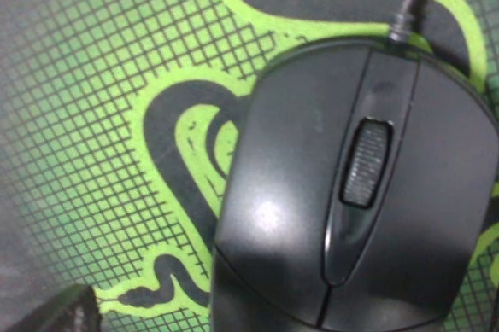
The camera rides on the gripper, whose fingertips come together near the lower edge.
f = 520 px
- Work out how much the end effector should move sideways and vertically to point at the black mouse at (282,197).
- 1 mm to the left; 27 mm up.
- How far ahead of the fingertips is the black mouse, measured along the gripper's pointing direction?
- About 7 mm.
